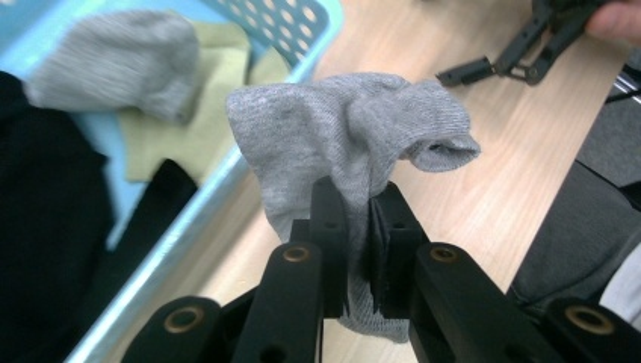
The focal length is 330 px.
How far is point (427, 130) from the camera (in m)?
0.094
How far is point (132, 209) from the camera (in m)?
0.221
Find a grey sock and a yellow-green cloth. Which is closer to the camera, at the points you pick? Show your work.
Grey sock: at (121, 64), depth ≈ 18.4 cm
Yellow-green cloth: at (197, 142), depth ≈ 23.3 cm
Comparison: 18.4 < 23.3
Closer: grey sock
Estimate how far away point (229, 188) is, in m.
0.228
